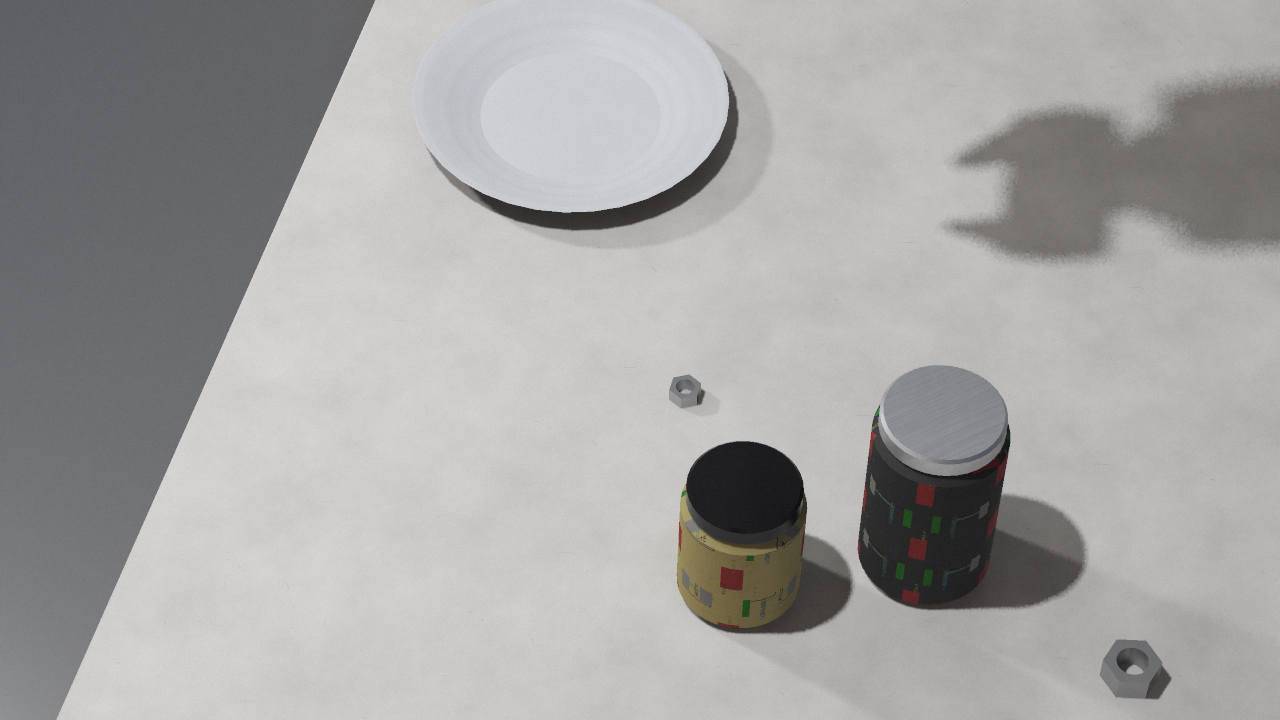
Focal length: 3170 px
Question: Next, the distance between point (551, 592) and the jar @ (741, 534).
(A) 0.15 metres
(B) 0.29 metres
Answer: (A)

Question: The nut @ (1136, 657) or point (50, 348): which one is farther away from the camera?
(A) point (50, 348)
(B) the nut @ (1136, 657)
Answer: (A)

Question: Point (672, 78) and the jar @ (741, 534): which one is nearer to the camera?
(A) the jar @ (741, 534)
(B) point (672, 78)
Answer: (A)

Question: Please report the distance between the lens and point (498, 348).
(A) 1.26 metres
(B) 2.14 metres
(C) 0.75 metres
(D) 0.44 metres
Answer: (B)

